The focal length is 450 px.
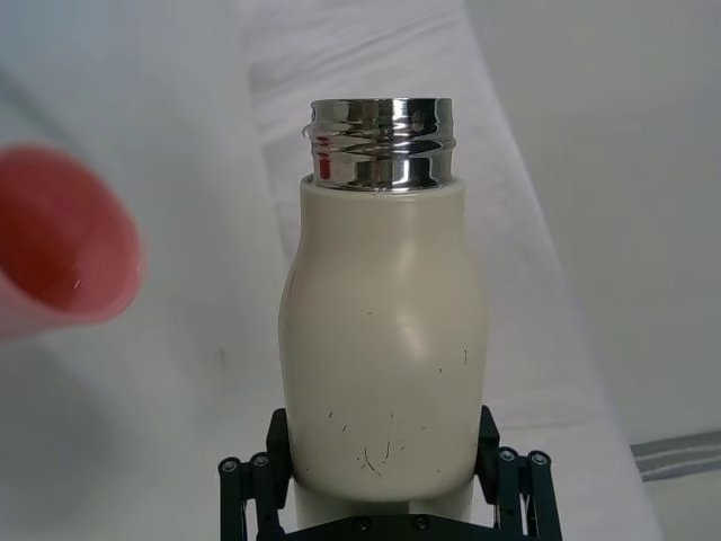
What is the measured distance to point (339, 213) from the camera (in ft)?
0.392

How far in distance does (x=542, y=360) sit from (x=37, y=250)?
467 mm

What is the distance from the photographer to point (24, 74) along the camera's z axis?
0.265 metres

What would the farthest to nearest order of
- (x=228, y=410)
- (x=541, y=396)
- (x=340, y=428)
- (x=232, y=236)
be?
(x=541, y=396), (x=232, y=236), (x=228, y=410), (x=340, y=428)

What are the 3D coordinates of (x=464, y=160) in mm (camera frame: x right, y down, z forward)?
(127, -149, 564)

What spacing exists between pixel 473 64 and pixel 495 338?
36.3 cm

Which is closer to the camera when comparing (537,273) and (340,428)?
(340,428)

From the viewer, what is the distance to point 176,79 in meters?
0.431

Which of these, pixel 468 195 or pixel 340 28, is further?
pixel 340 28

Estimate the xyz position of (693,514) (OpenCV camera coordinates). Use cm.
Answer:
(46.6, 33.6, 62.4)

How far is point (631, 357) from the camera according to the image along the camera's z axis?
0.689 meters

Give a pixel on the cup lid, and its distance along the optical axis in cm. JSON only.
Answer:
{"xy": [62, 241], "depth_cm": 19.2}

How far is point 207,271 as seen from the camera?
1.254ft

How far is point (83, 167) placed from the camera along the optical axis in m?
0.174

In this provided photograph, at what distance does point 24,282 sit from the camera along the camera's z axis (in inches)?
7.85

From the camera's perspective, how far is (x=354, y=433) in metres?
0.134

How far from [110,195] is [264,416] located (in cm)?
26.3

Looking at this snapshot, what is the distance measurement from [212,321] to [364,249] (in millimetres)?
279
